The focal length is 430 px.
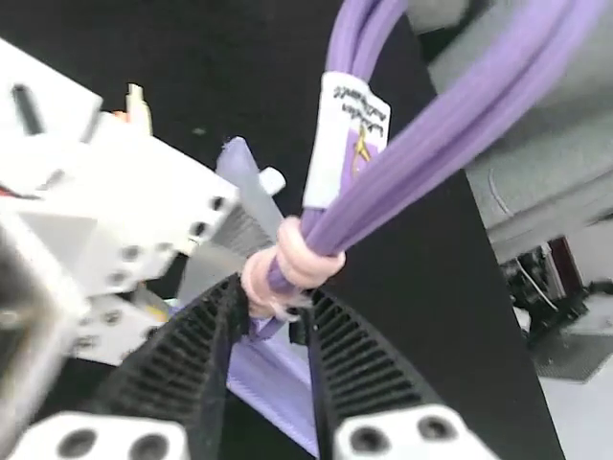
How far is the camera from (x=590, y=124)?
56.4cm

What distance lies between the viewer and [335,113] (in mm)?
106

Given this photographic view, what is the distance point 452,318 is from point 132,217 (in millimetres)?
403

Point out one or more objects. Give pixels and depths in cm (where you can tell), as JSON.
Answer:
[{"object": "pink bead", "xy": [286, 263], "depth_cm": 10.8}, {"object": "white tag", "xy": [347, 133], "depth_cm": 10.5}, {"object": "purple cord strap", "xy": [429, 147]}]

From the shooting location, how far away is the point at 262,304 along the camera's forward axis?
0.411 feet

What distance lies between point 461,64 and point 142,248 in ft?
1.913

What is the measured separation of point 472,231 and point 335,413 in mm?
471

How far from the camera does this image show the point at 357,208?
98mm

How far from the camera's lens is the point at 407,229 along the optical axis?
467 millimetres

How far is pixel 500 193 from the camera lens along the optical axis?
0.669 m

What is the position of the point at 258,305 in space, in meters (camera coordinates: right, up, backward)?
(-0.013, -0.024, -0.128)

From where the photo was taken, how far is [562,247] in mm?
1628

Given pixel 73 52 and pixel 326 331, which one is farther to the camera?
pixel 73 52

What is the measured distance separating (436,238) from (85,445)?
453mm

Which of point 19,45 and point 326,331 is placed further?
point 19,45

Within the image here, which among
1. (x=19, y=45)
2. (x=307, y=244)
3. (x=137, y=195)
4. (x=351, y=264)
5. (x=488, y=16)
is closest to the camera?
(x=307, y=244)

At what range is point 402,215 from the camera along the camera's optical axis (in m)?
0.469

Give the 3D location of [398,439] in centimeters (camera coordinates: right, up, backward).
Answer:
(1.7, -3.6, -7.3)
